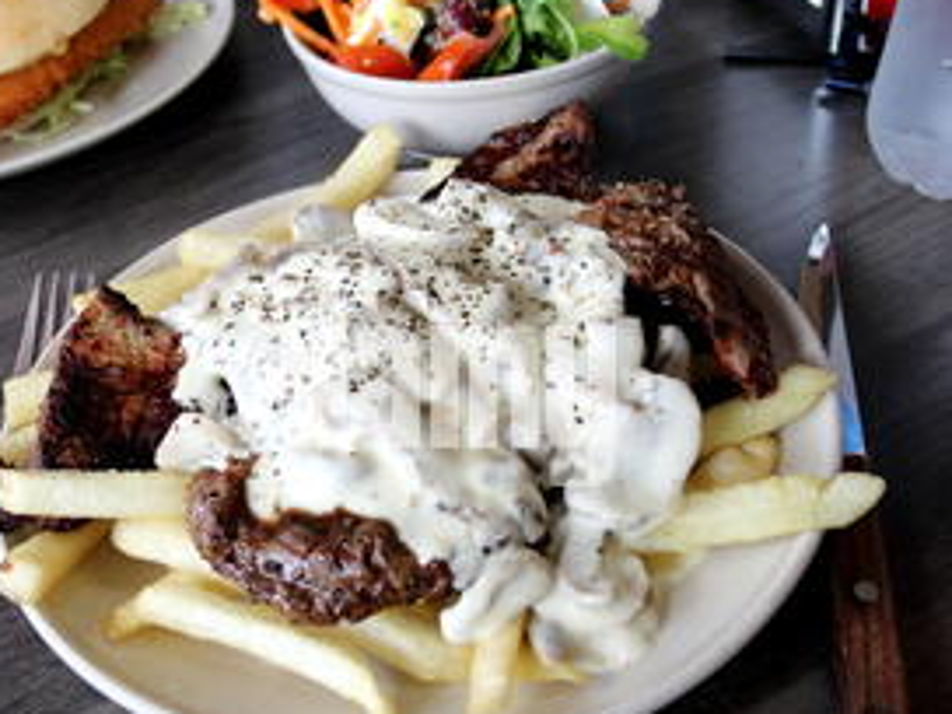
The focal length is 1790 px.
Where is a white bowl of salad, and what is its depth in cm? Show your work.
Location: (460, 12)
Endpoints: (260, 12), (656, 12)
Size in pixels = 656 - 260 = 396 px
Actual size ≈ 16.8 cm
Distance from the camera = focal length * actual size / size in pixels = 1790 * 16.8 / 396 = 75.9 cm
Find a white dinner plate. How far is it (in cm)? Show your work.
Location: (435, 712)
Endpoints: (99, 691), (813, 544)
Size in pixels = sqrt((813 - 99)^2 + (691 - 544)^2) = 729 px
Actual size ≈ 20.8 cm
Distance from the camera = focal length * actual size / size in pixels = 1790 * 20.8 / 729 = 51.1 cm
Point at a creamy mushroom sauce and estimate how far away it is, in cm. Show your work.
Location: (453, 407)
Endpoints: (222, 274), (656, 519)
Size in pixels = sqrt((656 - 222)^2 + (519 - 274)^2) = 498 px
Actual size ≈ 14.9 cm
Distance from the camera = focal length * actual size / size in pixels = 1790 * 14.9 / 498 = 53.6 cm
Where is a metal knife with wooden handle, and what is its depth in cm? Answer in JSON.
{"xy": [855, 582], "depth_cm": 55.1}
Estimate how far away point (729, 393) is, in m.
0.580
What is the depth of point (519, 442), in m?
0.530
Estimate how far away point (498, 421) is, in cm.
53.1
